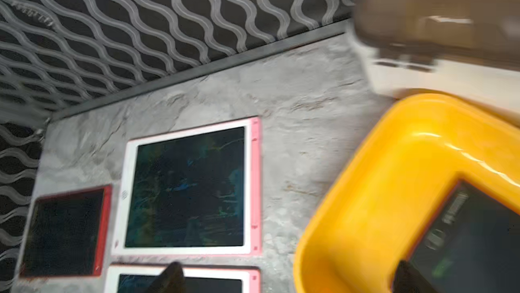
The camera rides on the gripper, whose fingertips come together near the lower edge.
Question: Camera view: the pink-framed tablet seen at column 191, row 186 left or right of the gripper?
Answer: left

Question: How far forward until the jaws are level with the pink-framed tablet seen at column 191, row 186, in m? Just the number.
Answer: 0.291

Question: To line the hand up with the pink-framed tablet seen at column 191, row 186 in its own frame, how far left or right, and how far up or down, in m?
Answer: left by 0.169 and down by 0.194

